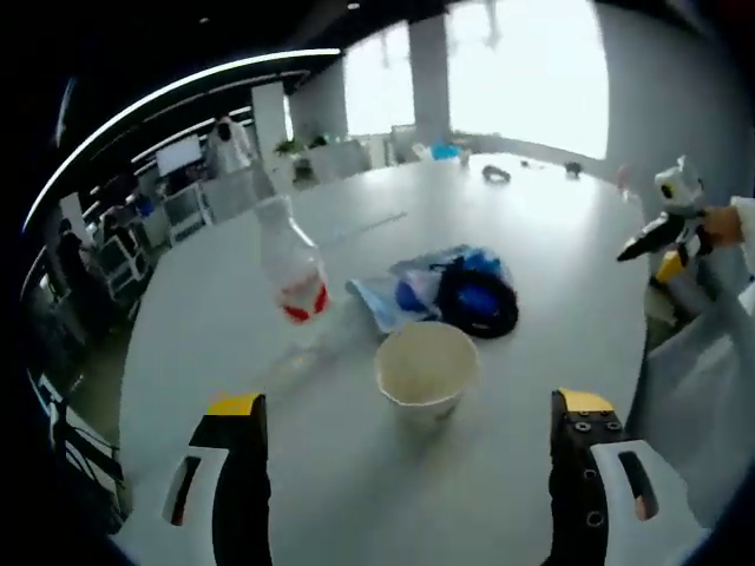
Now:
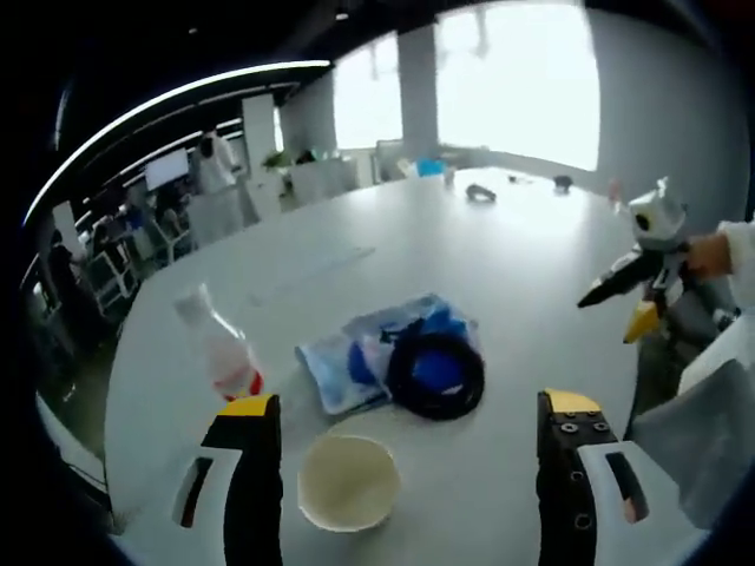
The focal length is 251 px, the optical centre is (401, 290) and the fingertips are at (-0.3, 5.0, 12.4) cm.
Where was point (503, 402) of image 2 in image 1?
[534, 331]
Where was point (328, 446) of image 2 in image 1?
[406, 332]
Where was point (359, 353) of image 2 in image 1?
[407, 286]
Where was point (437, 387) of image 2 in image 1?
[480, 311]
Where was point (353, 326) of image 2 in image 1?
[397, 268]
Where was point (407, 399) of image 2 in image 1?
[455, 320]
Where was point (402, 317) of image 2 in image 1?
[441, 260]
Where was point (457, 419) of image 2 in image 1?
[499, 337]
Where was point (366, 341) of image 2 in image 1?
[412, 277]
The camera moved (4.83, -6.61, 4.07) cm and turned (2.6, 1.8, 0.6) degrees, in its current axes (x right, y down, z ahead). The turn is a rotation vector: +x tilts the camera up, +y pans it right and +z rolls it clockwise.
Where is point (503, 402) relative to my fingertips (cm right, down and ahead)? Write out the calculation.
Same point in image 1: (534, 331)
Lens distortion: too large to triangulate
Depth by eye ≈ 24.3 cm
Right of the camera ≈ 11.3 cm
Down from the camera ≈ 12.5 cm
From the fingertips = (right, down, depth) - fingertips = (11.3, 12.5, 24.3) - (-0.3, 5.0, 12.4) = (11.6, 7.5, 11.9) cm
If I closed now, would that point be between the fingertips? no
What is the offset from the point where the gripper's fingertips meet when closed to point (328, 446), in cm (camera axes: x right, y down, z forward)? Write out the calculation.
Same point in image 1: (406, 332)
Lens distortion: too large to triangulate
Depth by eye ≈ 14.8 cm
Right of the camera ≈ -5.2 cm
Down from the camera ≈ 11.1 cm
From the fingertips = (right, down, depth) - fingertips = (-5.2, 11.1, 14.8) - (-0.3, 5.0, 12.4) = (-4.9, 6.1, 2.4) cm
If I closed now, would that point be between the fingertips? no
